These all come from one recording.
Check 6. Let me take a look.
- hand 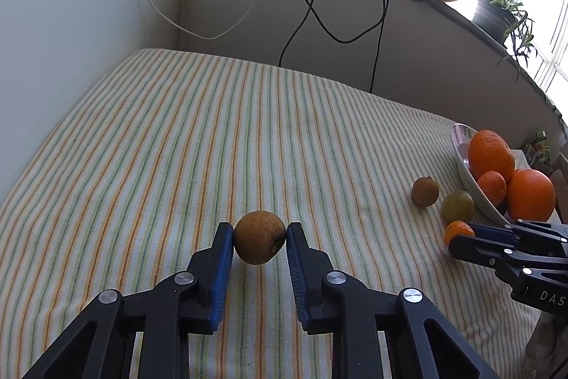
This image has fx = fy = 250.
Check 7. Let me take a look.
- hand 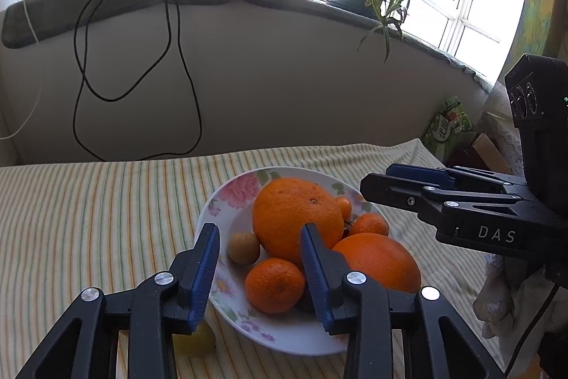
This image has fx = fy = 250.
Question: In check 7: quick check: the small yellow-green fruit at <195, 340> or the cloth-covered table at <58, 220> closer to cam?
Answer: the small yellow-green fruit

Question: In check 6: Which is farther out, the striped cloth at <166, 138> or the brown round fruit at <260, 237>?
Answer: the striped cloth

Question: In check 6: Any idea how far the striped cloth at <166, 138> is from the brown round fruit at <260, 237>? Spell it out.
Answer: twelve centimetres

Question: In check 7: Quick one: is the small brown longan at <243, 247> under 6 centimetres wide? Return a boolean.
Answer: true

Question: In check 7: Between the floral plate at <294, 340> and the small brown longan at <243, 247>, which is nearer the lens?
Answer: the floral plate

